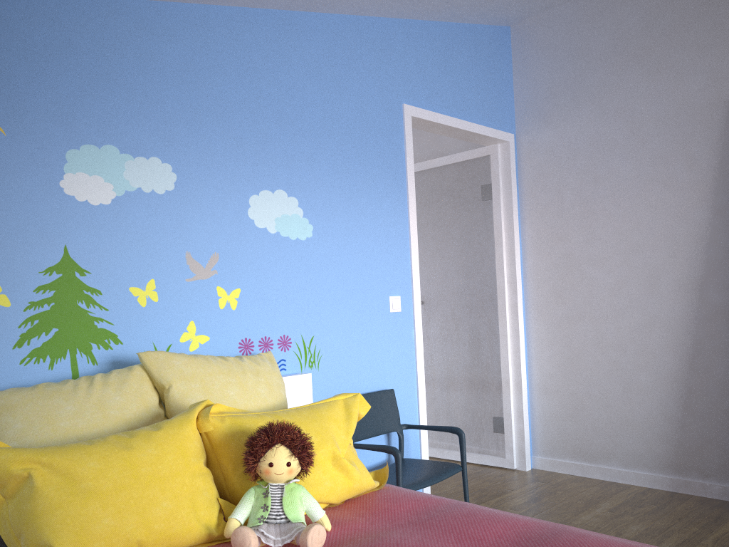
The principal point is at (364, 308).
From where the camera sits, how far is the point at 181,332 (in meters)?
2.38

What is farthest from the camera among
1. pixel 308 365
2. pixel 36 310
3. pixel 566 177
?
pixel 566 177

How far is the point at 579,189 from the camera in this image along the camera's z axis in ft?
12.3

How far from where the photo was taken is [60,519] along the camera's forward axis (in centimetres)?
144

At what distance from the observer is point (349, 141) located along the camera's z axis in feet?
9.90

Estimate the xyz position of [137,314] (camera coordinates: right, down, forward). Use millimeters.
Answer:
(-814, 22, 2264)

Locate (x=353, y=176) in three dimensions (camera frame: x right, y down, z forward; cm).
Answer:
(-5, -63, 303)

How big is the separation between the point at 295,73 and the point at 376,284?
104 centimetres

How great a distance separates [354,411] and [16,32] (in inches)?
64.8

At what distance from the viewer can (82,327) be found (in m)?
2.13

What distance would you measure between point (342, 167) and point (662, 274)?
6.02ft

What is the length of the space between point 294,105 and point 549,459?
2615mm

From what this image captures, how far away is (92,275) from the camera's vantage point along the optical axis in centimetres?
216

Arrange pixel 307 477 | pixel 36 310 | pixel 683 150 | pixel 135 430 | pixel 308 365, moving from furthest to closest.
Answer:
pixel 683 150
pixel 308 365
pixel 36 310
pixel 307 477
pixel 135 430

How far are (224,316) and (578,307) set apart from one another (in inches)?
87.6

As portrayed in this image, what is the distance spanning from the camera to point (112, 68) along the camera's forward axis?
2232 millimetres

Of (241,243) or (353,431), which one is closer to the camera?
(353,431)

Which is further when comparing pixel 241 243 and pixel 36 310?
pixel 241 243

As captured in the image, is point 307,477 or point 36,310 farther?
point 36,310

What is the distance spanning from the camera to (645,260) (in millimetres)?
3473

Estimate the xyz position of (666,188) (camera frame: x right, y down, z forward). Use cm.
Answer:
(162, -64, 338)

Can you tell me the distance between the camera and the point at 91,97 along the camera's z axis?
2178 millimetres

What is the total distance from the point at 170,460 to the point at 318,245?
1.43m
